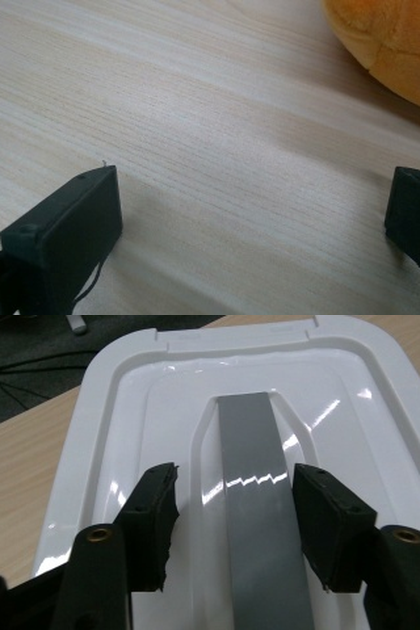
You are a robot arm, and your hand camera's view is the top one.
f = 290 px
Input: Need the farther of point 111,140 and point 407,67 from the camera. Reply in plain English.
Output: Looks like point 111,140.
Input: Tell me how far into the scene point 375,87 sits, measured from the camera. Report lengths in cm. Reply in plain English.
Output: It's about 12.4 cm away.
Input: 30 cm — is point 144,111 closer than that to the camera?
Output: Yes.
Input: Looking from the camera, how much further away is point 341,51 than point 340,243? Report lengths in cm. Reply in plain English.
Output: 4.0 cm.
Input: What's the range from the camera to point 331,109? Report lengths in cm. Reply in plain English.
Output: The camera is 12.0 cm from point 331,109.
